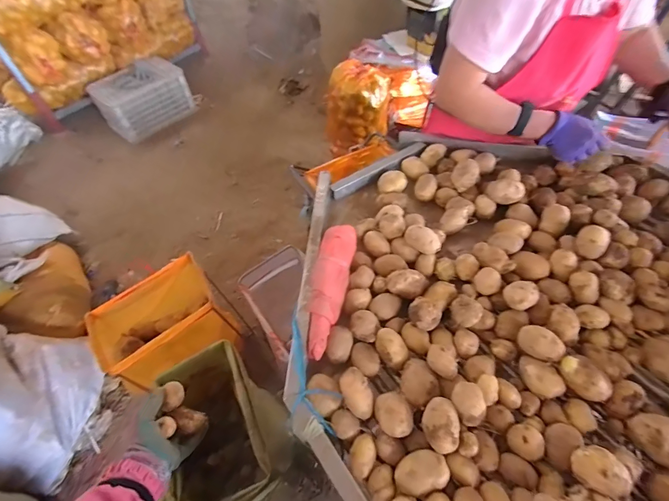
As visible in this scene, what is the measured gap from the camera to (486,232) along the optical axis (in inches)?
32.43

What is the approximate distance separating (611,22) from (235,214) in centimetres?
165.4

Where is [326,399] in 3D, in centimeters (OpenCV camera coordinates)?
(-1.3, 24.3, 56.2)

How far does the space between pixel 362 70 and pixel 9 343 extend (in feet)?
5.59

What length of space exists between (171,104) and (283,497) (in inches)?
96.61

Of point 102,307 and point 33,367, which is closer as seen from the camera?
point 102,307

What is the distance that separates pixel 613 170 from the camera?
86.1 cm

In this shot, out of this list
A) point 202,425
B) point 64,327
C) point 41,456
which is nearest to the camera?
point 202,425

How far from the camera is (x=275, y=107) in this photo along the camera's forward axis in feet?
8.44

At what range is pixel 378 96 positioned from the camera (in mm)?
1529

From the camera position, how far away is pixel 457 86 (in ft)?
2.39

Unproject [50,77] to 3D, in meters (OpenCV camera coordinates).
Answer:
(-1.741, -1.061, 2.121)

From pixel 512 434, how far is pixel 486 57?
67.3cm

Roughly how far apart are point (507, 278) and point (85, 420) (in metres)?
1.51

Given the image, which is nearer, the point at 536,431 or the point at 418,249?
the point at 536,431

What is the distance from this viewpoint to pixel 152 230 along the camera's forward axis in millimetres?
1893

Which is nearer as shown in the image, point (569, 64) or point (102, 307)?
point (569, 64)

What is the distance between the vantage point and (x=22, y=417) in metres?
1.05

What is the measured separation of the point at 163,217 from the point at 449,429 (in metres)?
1.88

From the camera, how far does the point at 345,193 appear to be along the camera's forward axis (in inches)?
35.18

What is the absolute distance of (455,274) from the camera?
710 millimetres

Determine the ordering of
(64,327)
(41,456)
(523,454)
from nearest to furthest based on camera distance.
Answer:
(523,454)
(41,456)
(64,327)

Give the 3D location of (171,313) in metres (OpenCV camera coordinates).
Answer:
(-0.523, 0.201, 1.111)
